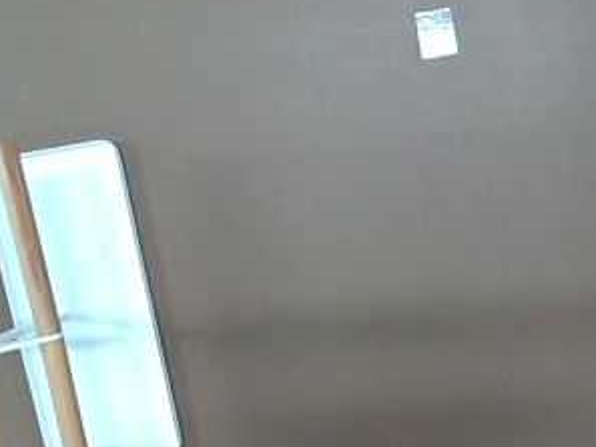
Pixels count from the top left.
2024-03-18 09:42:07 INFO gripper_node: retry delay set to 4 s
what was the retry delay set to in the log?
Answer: 4 s
How far back from the lens is the surface at (101, 77), in inches? Tell me briefly.
Answer: Maybe 22.5 inches.
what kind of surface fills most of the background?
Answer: it's a plain, flat, brownish-grey surface.
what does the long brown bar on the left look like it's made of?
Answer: it looks like it's made of wood.
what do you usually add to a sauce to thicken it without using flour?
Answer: a cornstarch slurry
What's the camera depth reading for the surface at (75, 365), in inches? Tell me briefly.
Answer: Maybe 23.3 inches.
Give the depth of the surface at (149, 383) relative to the camera. (in inches) Tell me briefly.
Answer: Approximately 22.9 inches.
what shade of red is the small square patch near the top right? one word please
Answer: white
